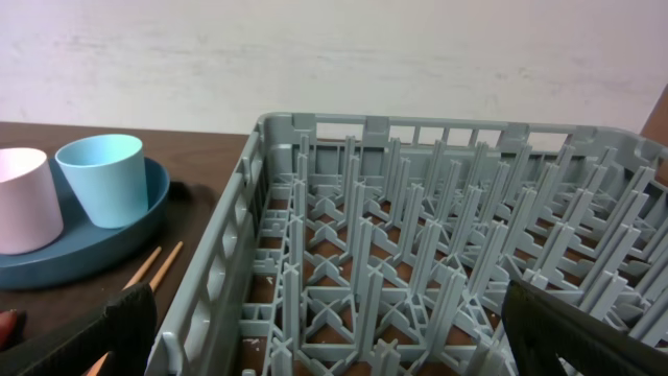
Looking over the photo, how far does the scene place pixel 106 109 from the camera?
1.953ft

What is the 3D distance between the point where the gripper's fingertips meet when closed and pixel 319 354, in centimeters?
17.2

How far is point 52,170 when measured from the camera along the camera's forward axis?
1.282ft

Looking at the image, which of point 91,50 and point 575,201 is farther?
point 91,50

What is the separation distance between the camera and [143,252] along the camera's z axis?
1.112ft

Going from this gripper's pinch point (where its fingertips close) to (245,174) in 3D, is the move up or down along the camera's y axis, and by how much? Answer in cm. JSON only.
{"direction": "up", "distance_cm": 4.5}

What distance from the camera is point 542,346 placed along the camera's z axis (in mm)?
78

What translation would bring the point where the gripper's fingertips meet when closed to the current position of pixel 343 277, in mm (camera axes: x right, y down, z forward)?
(12, 50, 224)

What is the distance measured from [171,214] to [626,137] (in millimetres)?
574

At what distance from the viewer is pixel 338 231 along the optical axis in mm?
384

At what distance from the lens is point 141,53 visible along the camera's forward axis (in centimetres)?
54.3

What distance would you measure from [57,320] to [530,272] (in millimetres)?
414

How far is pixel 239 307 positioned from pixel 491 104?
51.4cm

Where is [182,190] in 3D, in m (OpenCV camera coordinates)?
(-0.194, 0.005, 0.441)

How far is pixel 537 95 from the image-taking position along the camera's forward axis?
55.9 centimetres

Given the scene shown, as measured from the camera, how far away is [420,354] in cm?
24.7

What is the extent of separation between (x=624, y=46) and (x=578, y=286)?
420mm

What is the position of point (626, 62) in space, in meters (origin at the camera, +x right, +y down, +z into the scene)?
(0.465, -0.195, 0.527)

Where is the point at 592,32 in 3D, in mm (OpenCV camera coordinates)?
(395, -232, 507)

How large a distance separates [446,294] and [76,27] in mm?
647

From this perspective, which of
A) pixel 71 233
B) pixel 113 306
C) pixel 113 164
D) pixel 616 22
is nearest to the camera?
pixel 113 306

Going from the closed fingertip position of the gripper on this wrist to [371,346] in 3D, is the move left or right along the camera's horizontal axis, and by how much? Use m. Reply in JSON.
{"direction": "right", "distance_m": 0.030}

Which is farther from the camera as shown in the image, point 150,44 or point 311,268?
point 150,44

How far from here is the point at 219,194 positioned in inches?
17.30

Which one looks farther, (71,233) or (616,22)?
(616,22)

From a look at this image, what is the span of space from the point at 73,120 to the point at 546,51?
32.02 inches

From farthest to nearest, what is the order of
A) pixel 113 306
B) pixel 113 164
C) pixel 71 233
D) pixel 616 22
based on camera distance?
pixel 616 22 > pixel 71 233 > pixel 113 164 > pixel 113 306
